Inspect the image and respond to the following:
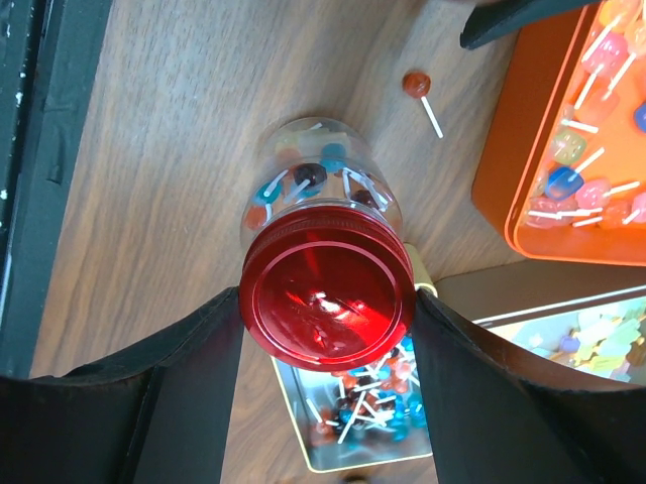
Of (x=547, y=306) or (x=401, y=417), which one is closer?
(x=547, y=306)

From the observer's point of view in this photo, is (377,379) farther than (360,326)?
Yes

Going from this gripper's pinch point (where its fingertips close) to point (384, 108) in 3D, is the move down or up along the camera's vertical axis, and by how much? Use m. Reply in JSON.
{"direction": "up", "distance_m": 0.103}

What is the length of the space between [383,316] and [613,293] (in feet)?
0.672

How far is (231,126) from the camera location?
0.241 meters

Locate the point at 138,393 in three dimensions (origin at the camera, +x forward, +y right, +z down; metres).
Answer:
(0.066, -0.032, 0.025)

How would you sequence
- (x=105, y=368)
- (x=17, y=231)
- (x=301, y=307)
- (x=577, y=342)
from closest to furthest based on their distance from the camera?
(x=105, y=368), (x=301, y=307), (x=17, y=231), (x=577, y=342)

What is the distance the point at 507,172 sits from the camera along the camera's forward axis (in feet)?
0.751

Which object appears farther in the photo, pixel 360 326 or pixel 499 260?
pixel 499 260

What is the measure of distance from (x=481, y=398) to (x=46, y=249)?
325mm

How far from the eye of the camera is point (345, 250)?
0.432 ft

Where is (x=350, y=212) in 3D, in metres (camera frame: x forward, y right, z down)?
(0.136, 0.007, -0.012)

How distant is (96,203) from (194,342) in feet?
0.700

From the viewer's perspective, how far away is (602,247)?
259 millimetres

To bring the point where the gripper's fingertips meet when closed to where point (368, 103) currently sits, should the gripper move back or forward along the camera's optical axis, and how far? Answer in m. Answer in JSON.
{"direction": "forward", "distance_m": 0.090}

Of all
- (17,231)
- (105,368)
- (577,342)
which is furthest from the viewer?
(577,342)

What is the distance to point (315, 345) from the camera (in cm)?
14.5

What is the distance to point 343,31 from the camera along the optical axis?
0.219 m

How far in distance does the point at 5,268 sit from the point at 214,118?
0.203 metres

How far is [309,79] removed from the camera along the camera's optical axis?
0.754ft

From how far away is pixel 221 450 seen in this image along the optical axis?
0.118 m

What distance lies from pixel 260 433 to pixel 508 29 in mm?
388

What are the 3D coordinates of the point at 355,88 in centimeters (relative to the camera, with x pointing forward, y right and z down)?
(23.4, 1.5, -9.5)

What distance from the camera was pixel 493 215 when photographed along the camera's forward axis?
24.3 centimetres

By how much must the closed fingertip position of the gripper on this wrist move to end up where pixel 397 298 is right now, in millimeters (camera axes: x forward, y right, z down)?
(-10, 25, 0)

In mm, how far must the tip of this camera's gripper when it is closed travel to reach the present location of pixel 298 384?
233

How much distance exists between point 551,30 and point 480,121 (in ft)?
0.208
